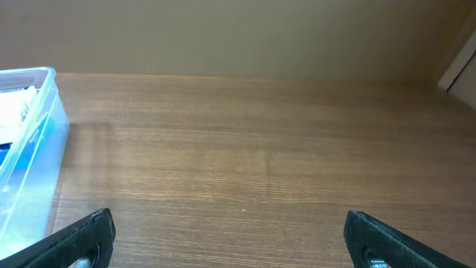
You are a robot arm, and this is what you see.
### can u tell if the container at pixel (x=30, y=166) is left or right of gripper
left

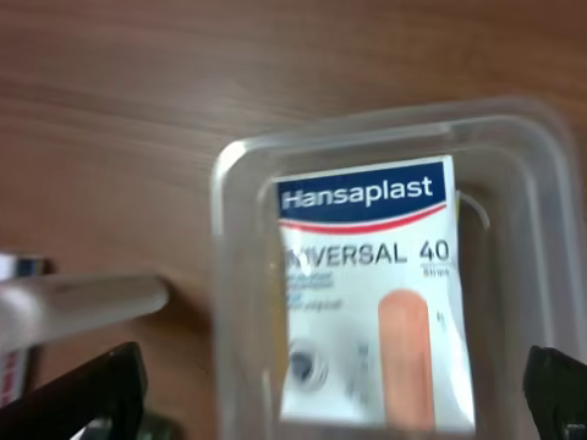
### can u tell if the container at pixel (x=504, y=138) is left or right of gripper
right

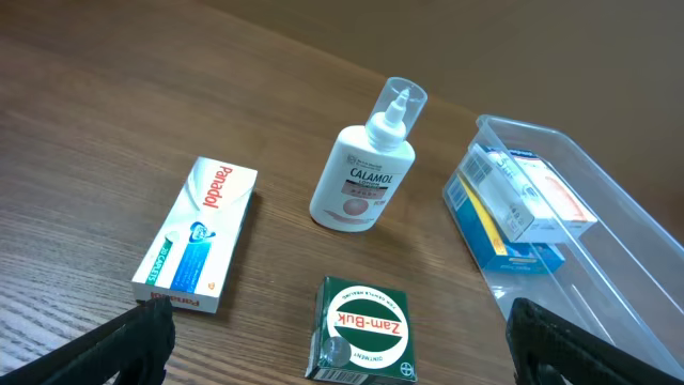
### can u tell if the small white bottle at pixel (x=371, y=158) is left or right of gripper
right

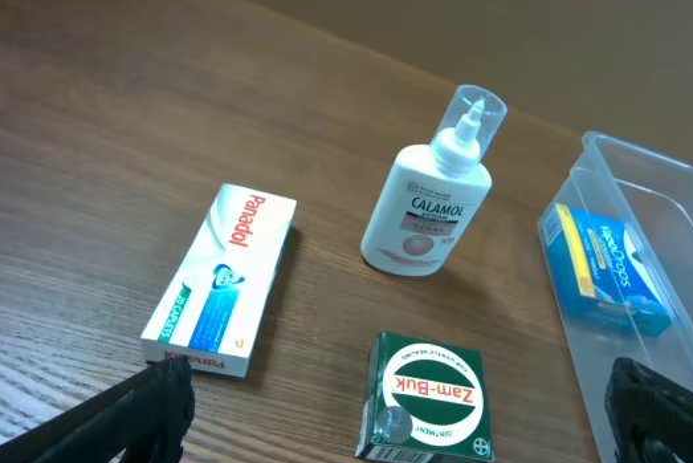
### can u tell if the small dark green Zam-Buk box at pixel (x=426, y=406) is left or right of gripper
right

